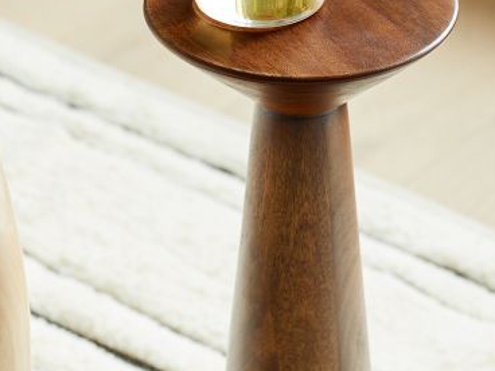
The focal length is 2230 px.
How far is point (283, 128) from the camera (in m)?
1.549
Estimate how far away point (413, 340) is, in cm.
211.1
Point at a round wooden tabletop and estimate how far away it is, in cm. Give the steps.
Location: (330, 39)
Edge pixels: (158, 36), (456, 4)
Span in the image = √((456 - 158)² + (36 - 4)²) = 300 px
True span ≈ 19.9 cm
Distance from the camera = focal length × true span / span in the image = 2230 × 19.9 / 300 = 147.9 cm
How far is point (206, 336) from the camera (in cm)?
210.6
